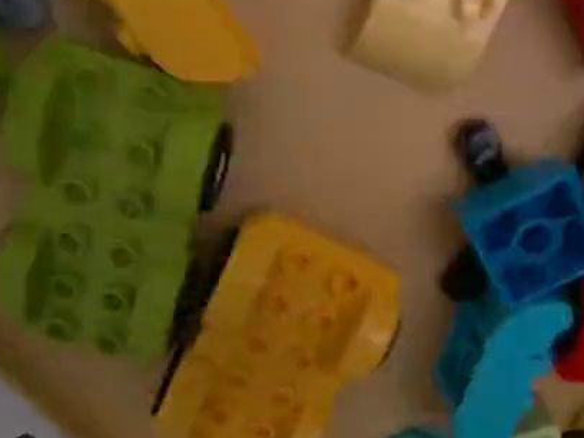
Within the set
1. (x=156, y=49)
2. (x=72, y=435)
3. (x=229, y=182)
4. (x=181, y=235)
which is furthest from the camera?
(x=72, y=435)

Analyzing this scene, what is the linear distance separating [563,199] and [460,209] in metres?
0.029

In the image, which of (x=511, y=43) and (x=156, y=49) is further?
(x=511, y=43)

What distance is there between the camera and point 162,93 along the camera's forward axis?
15.3 centimetres

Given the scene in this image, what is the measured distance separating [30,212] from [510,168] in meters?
0.148

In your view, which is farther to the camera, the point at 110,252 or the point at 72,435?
the point at 72,435

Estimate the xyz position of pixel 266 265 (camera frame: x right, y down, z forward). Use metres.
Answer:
(-0.008, 0.014, 0.169)

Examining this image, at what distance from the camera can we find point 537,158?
0.581ft

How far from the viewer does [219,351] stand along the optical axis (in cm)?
17.9

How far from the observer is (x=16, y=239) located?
17.3 cm

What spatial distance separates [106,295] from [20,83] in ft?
0.219

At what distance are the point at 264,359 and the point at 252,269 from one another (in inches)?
1.28

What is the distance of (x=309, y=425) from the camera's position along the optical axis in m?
0.184

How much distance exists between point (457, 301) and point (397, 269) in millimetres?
23

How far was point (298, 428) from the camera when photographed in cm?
18.3

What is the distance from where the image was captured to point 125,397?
0.722ft

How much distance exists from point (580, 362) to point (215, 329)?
118mm

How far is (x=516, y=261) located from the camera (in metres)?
0.163

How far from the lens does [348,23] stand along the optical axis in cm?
16.7

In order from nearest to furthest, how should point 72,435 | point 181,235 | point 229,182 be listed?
1. point 181,235
2. point 229,182
3. point 72,435

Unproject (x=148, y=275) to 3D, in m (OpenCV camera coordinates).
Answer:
(-0.044, 0.018, 0.172)

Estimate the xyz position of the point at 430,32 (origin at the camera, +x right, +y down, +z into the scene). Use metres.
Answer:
(0.037, -0.049, 0.151)

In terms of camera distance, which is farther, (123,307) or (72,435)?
(72,435)
